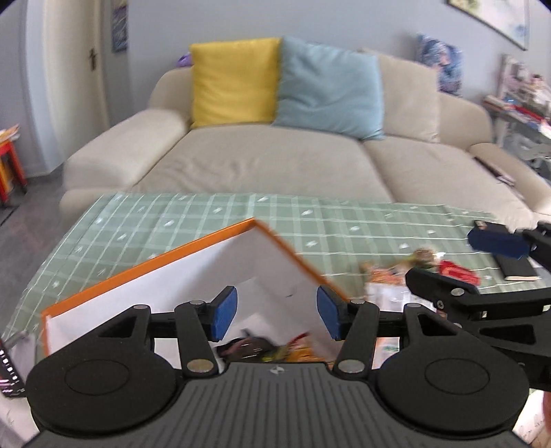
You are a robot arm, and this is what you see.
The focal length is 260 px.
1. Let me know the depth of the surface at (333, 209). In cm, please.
55.6
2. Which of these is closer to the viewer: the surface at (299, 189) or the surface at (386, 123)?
surface at (299, 189)
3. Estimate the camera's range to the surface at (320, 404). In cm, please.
4.8
